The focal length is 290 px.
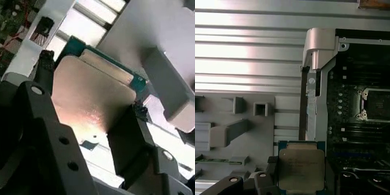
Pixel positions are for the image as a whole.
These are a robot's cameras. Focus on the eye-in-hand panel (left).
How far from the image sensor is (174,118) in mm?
270

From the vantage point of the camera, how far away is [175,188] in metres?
0.096

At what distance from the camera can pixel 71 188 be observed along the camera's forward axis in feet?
0.225

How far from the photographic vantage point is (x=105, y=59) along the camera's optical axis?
139mm

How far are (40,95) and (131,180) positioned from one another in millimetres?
53

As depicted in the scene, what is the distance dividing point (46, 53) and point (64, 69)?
0.57 inches

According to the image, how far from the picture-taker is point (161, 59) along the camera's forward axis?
361 mm

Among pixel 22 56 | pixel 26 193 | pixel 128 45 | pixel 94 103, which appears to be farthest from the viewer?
pixel 128 45

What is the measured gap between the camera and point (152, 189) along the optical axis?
0.331 feet

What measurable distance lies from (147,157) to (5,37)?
0.275 metres

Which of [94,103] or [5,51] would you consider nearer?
[94,103]

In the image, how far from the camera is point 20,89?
0.350ft

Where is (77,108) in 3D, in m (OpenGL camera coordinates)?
(-0.010, -0.005, -0.147)

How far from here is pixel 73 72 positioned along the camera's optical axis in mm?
138

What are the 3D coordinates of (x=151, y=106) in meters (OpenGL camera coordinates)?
(0.076, -0.014, -0.428)

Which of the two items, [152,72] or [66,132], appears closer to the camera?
[66,132]

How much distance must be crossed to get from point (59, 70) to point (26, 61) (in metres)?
0.077
